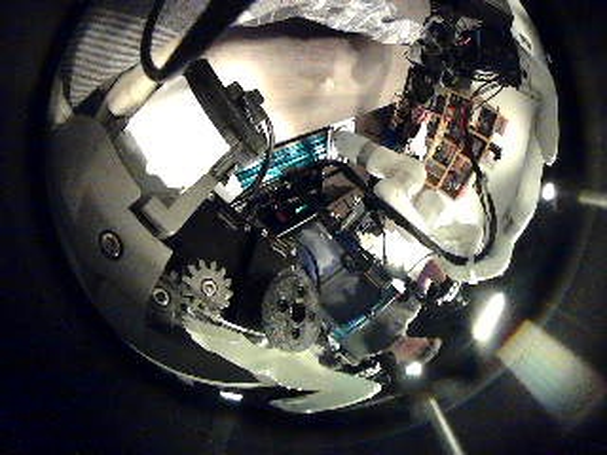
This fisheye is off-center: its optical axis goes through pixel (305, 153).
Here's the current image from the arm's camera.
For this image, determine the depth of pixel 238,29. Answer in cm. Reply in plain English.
Pixel 238,29 is at a depth of 16.0 cm.

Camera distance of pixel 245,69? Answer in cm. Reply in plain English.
Along the camera's viewing axis, pixel 245,69 is 20.0 cm out.

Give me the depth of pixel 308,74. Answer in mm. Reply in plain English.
The camera is separated from pixel 308,74 by 264 mm.

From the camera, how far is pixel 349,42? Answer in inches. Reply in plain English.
Measured from the camera, pixel 349,42 is 10.7 in away.

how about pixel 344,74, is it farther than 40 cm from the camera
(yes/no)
No.

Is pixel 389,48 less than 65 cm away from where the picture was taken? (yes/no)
Yes.

